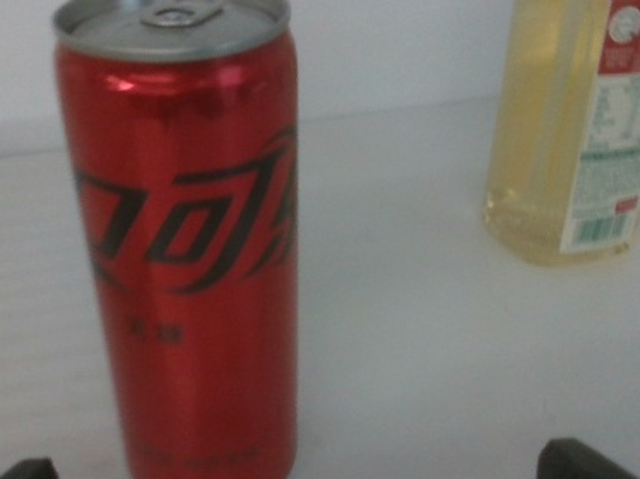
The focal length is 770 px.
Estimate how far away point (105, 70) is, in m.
0.15
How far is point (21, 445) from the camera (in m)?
0.27
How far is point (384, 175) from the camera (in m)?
0.45
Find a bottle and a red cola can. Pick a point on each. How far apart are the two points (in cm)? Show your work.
Bottle: at (596, 50), depth ≈ 29.6 cm
Red cola can: at (178, 67), depth ≈ 15.3 cm
Gap across the image ≈ 14.8 cm
Depth gap = 29.6 - 15.3 = 14.3 cm
Straight-line distance = √(gap across the image² + depth gap²) = √(14.8² + 14.3²) = 20.6 cm
